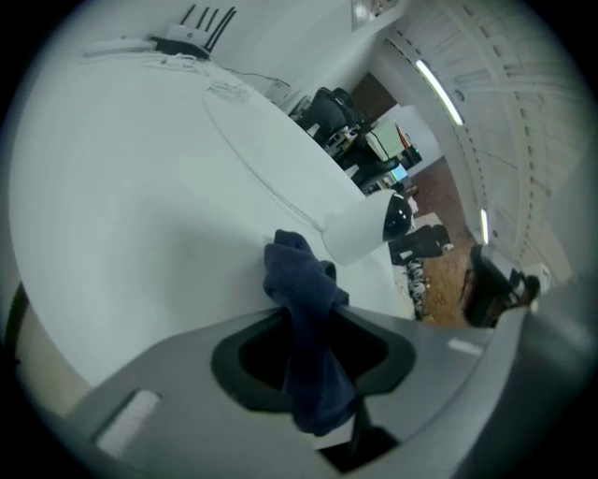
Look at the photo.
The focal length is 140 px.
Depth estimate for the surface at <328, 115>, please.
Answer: 124.5 centimeters
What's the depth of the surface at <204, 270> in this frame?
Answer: 8.4 centimeters
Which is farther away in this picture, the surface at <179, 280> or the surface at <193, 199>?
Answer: The surface at <193, 199>
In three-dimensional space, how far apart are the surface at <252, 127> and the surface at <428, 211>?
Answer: 669.7 centimeters
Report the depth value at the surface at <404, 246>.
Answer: 157.8 centimeters
